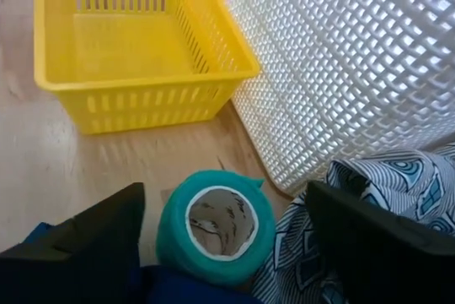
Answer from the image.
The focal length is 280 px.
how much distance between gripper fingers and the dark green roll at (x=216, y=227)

4.9 cm

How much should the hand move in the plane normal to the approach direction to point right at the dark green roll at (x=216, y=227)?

0.4 cm left; 3.6 cm down

